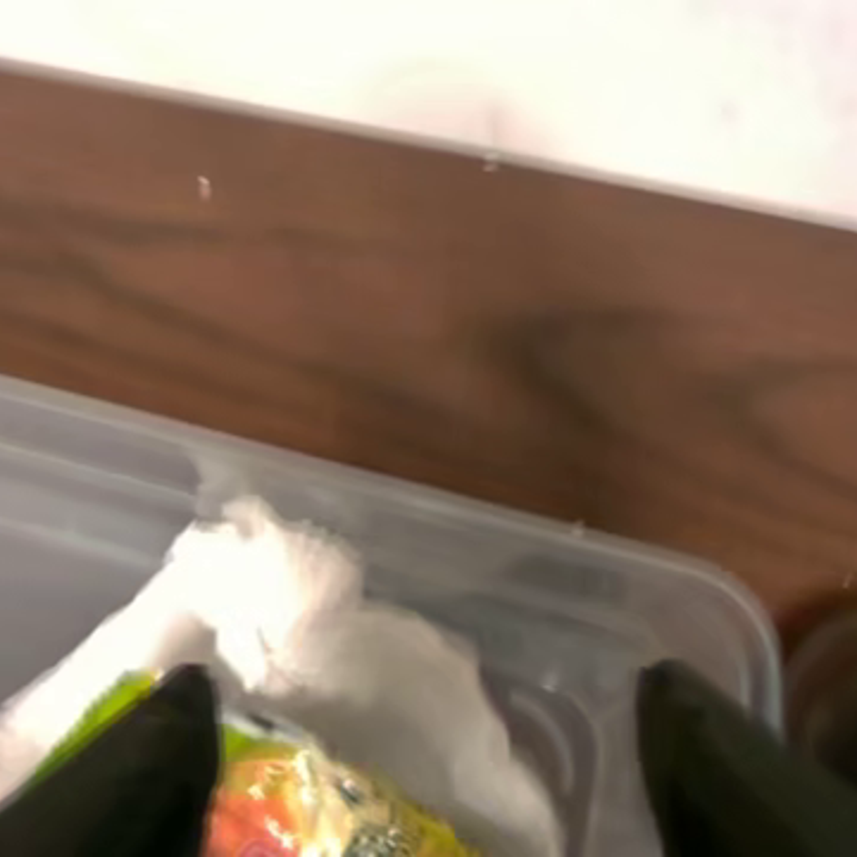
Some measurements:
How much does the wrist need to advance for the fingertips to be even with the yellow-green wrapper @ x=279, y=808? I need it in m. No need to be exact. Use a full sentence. Looking down the gripper's axis, the fingertips are behind the yellow-green wrapper @ x=279, y=808 by 0.06 metres.
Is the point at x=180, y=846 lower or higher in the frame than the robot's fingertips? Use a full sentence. In the frame, the point at x=180, y=846 appears lower than the robot's fingertips.
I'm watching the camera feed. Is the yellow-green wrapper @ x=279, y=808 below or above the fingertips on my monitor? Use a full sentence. The yellow-green wrapper @ x=279, y=808 appears below the fingertips in the image.
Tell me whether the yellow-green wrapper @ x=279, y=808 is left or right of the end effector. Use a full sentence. Horizontally, the yellow-green wrapper @ x=279, y=808 is offset from the gripper to the left.
